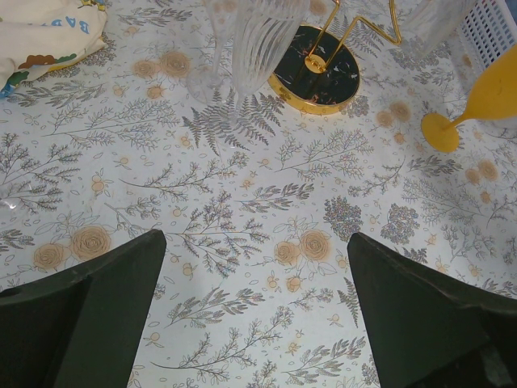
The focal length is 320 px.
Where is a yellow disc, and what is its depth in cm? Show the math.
Pixel: (444, 141)
Edges: (425, 115), (454, 150)
Span in pixels = sqrt((454 - 425)^2 + (150 - 115)^2) = 45 px
Real span: about 7.6 cm
Depth = focal length * real span / span in pixels = 320 * 7.6 / 45 = 54.0 cm
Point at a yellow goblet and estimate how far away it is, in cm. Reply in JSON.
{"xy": [493, 97], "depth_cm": 41.0}
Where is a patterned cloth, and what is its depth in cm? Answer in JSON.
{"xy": [111, 155], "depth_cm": 37.2}
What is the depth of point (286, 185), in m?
0.420
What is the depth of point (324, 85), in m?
0.468
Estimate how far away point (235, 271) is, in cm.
36.6
